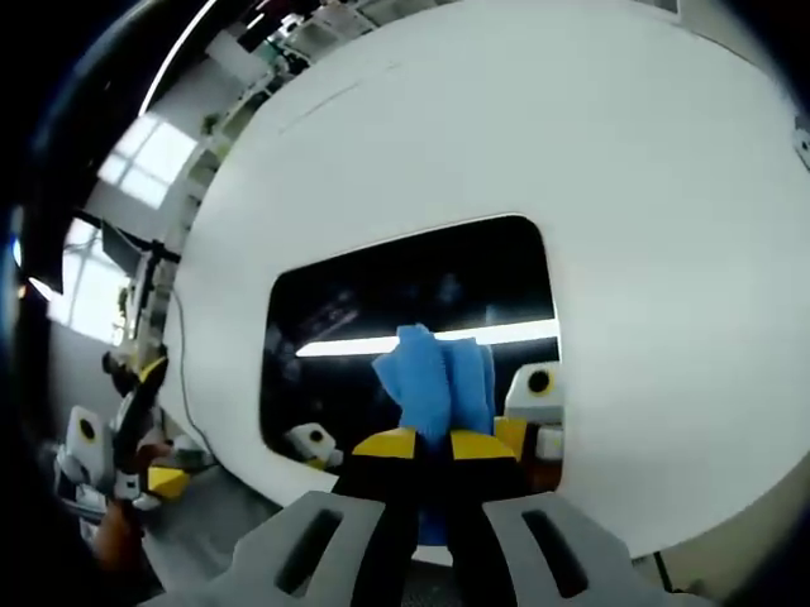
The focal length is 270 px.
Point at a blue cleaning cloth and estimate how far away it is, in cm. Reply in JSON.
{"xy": [439, 382], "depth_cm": 10.9}
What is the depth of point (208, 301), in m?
0.324
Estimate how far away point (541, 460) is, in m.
0.105
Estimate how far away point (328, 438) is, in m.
0.159
